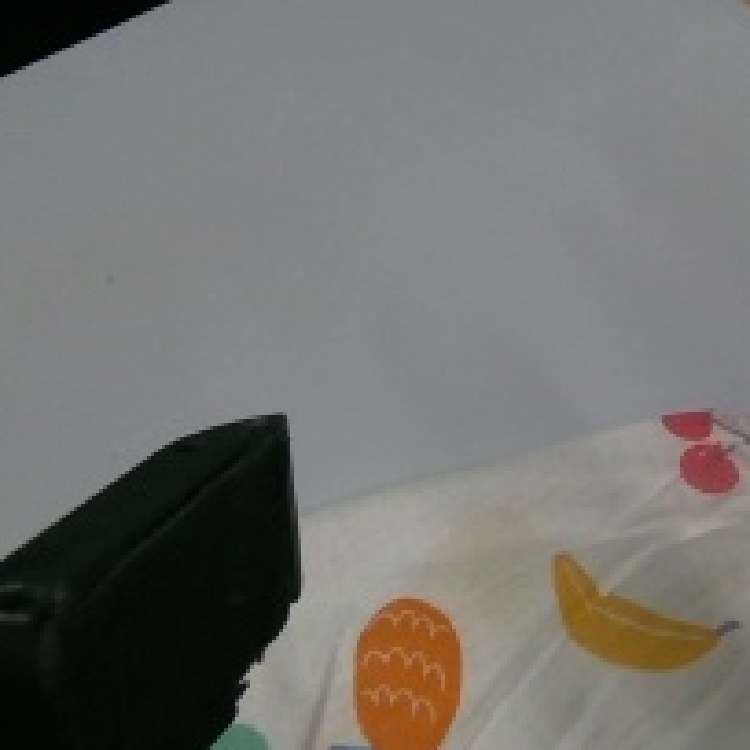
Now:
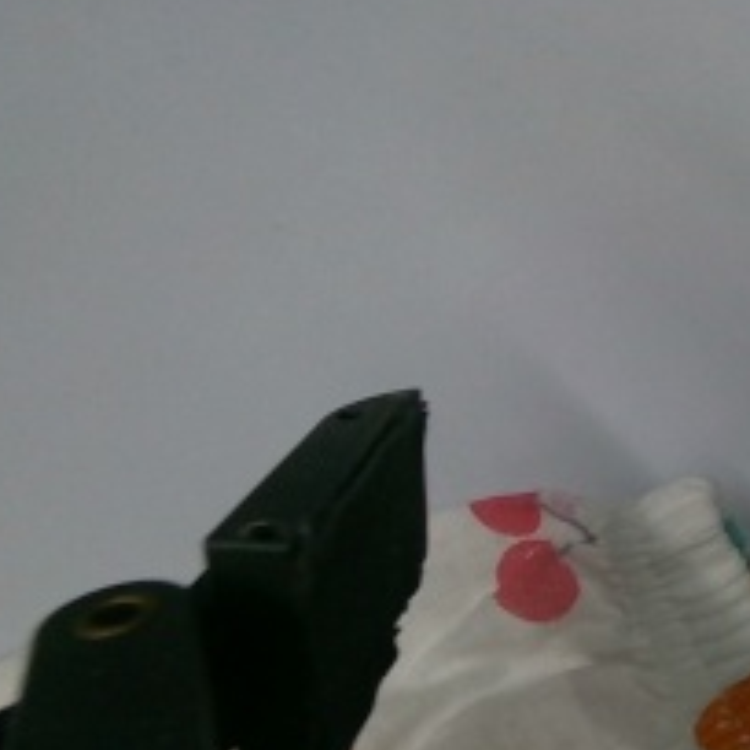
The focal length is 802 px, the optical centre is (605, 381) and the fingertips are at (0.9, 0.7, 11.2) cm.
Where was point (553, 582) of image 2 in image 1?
[722, 471]
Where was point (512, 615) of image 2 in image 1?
[693, 491]
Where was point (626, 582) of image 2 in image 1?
out of view
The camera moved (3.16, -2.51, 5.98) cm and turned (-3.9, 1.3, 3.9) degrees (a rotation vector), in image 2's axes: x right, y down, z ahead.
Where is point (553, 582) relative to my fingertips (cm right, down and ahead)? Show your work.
Match in image 1: (722, 471)
Lens distortion: small
Corrected for the turn = (722, 471) rotated by (3.9, -1.3, -3.9) degrees = (707, 408)
Disparity in y = 408 - 582 = -174 px
Pixels from centre = 408 - 381 = 27 px
Depth = (focal length × move down - pixels from centre × move ahead) / disparity = (802 × (-2.51) - 27 × 5.98) / (-174) = (-2013.02 - 161.46) / (-174) = -2174.48 / (-174) = 12.5 cm
Right of the camera = (x - centre x) × depth / focal length = (553 - 605) × 12.5 / 802 = -0.8 cm
Down from the camera = (y - centre y) × depth / focal length = (582 - 381) × 12.5 / 802 = 3.1 cm
Offset = (right, down, depth) - fingertips = (-0.8, 3.1, 12.5) - (0.9, 0.7, 11.2) = (-1.7, 2.4, 1.3) cm
Between the fingers? no
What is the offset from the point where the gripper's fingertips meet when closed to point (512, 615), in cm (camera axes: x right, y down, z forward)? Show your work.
Match in image 1: (693, 491)
Lens distortion: small
Corrected for the turn = (693, 491) rotated by (3.9, -1.3, -3.9) degrees = (679, 430)
Disparity in y = 430 - 615 = -185 px
Pixels from centre = 430 - 381 = 49 px
Depth = (focal length × move down - pixels from centre × move ahead) / disparity = (802 × (-2.51) - 49 × 5.98) / (-185) = (-2013.02 - 293.02) / (-185) = -2306.04 / (-185) = 12.5 cm
Right of the camera = (x - centre x) × depth / focal length = (512 - 605) × 12.5 / 802 = -1.4 cm
Down from the camera = (y - centre y) × depth / focal length = (615 - 381) × 12.5 / 802 = 3.6 cm
Offset = (right, down, depth) - fingertips = (-1.4, 3.6, 12.5) - (0.9, 0.7, 11.2) = (-2.3, 2.9, 1.3) cm
Between the fingers? no
